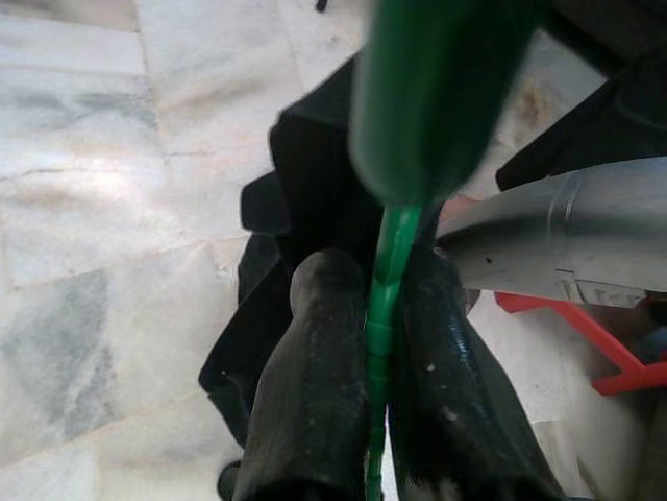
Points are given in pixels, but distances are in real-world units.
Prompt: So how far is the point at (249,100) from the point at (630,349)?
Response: That's roughly 1036 mm.

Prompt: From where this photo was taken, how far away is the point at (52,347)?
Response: The depth is 661 mm.

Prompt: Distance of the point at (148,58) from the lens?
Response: Around 874 mm.

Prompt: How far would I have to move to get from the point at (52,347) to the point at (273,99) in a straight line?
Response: Around 637 mm, point to point.

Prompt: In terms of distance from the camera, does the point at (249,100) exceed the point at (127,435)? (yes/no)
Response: Yes.

